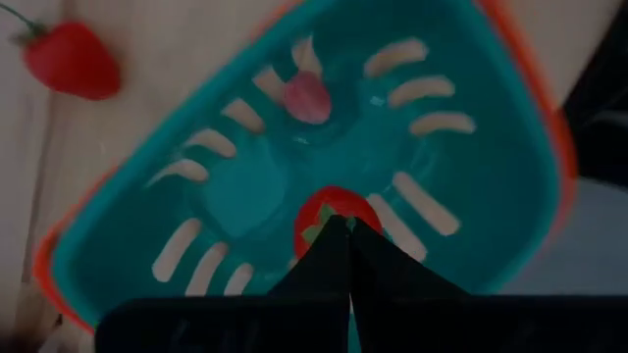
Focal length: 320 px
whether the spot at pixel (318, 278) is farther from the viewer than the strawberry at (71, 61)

No.

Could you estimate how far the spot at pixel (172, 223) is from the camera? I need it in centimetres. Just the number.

22.2

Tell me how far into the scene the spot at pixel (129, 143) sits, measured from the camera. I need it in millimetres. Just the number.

211

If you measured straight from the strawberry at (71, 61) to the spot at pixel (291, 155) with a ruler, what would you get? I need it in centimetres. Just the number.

13.4

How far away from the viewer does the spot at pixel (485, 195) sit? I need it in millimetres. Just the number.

215

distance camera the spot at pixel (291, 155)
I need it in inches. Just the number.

8.9

